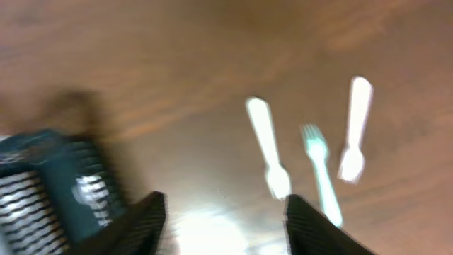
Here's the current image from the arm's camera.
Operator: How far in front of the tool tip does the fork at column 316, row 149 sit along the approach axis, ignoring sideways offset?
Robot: 9.2 inches
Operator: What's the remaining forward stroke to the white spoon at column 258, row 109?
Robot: 10.3 inches
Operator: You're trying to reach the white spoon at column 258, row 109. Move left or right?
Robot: right
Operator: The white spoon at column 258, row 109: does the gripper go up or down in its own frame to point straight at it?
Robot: down
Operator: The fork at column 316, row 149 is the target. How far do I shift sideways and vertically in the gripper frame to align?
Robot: 5.5 inches to the right, then 4.2 inches down
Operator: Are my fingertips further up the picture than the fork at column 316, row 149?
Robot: no
